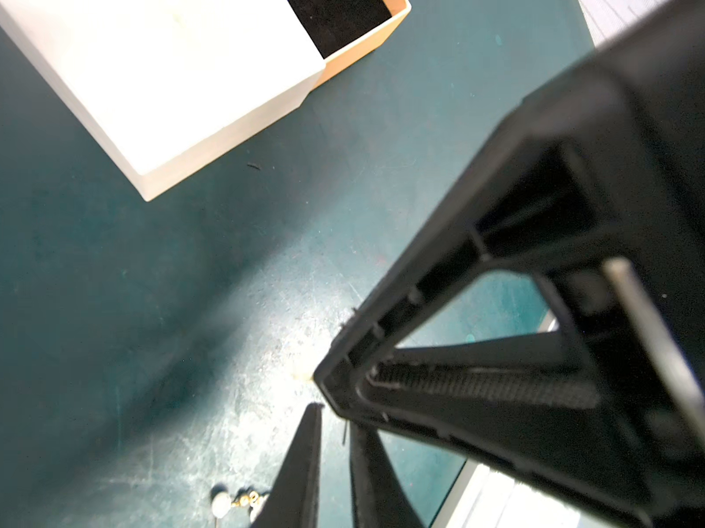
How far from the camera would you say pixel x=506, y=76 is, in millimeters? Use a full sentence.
From the look of it, pixel x=506, y=76 is 272 millimeters from the camera.
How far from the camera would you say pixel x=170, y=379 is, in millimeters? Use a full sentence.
From the look of it, pixel x=170, y=379 is 121 millimeters from the camera.
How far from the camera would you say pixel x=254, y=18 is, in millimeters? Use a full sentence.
From the look of it, pixel x=254, y=18 is 114 millimeters from the camera.
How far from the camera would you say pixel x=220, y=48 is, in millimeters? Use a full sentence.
From the look of it, pixel x=220, y=48 is 107 millimeters from the camera.
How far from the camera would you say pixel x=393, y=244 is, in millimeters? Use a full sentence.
From the look of it, pixel x=393, y=244 is 189 millimeters from the camera.
